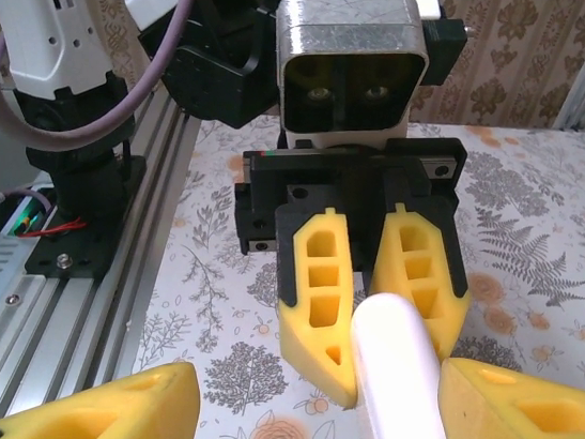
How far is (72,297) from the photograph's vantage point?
379 millimetres

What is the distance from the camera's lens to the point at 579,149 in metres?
0.65

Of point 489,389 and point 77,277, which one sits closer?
point 489,389

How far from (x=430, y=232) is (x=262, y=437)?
217 millimetres

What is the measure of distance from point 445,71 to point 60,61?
12.26 inches

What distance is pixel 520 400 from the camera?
0.07 metres

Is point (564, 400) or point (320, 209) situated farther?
point (320, 209)

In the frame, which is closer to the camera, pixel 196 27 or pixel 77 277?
pixel 196 27

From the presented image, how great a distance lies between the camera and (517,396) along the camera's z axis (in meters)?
0.07

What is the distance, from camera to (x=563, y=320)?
1.253 ft

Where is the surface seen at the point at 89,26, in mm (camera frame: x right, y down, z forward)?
(-165, -157, 346)

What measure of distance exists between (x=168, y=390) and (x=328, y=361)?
0.06 meters

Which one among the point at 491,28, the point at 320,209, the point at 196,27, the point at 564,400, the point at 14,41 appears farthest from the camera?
the point at 491,28

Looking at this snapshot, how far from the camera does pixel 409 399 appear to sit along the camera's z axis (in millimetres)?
107

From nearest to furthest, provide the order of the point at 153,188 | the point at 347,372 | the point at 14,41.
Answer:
the point at 347,372 < the point at 14,41 < the point at 153,188

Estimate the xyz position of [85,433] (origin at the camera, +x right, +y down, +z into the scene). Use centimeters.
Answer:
(-3.6, 3.7, 7.4)

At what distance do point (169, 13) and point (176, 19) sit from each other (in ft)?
0.10

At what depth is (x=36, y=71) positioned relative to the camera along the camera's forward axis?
334mm

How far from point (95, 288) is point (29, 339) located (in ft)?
0.22

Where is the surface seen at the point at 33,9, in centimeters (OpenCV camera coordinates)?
(-18.8, -15.3, 31.1)

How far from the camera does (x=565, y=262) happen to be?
444 mm

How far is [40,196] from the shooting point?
0.48 m

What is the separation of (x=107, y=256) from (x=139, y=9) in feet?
0.81
